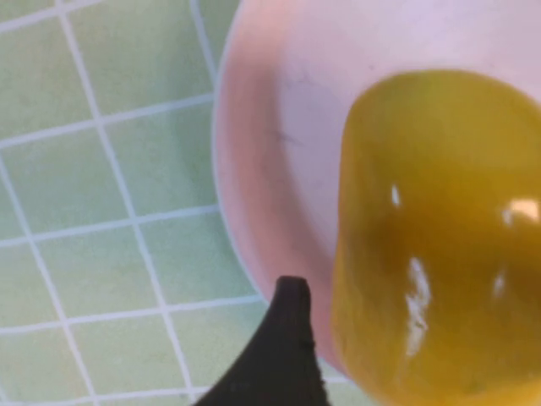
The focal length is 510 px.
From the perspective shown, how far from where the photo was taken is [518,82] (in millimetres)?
160

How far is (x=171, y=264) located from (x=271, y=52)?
9.4 centimetres

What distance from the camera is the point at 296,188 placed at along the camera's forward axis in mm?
185

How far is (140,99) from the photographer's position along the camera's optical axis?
0.628ft

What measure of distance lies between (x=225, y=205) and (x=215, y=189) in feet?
0.07

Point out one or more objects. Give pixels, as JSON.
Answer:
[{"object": "mango", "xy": [439, 228]}]

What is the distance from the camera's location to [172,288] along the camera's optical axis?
21.3cm

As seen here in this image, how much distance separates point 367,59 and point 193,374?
148mm

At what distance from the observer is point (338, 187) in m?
0.18

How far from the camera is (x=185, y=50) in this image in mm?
182

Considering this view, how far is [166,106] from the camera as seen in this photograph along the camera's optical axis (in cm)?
19.0

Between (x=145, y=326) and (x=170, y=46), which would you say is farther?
(x=145, y=326)

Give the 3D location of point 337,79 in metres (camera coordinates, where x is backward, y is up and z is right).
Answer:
(-0.171, 0.044, 0.024)

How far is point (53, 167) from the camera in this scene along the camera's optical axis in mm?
208

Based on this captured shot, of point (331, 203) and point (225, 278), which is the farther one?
point (225, 278)

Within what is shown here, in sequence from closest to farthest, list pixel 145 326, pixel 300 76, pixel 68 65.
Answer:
pixel 300 76 < pixel 68 65 < pixel 145 326

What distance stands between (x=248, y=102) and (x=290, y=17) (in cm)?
3.0

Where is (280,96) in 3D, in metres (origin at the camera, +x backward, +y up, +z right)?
(-0.176, 0.039, 0.004)
